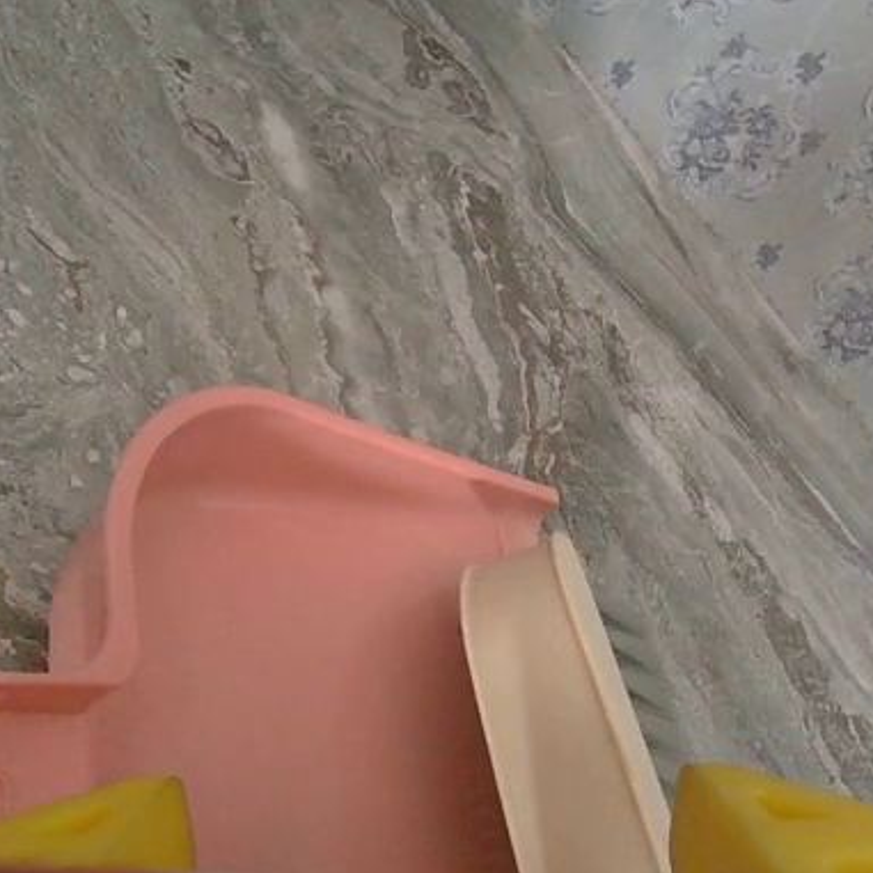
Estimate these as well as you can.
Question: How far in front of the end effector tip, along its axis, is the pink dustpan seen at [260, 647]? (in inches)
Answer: about 2.7 inches

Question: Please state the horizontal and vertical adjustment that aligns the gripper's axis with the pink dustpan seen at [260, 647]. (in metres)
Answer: 0.031 metres to the left / 0.030 metres down

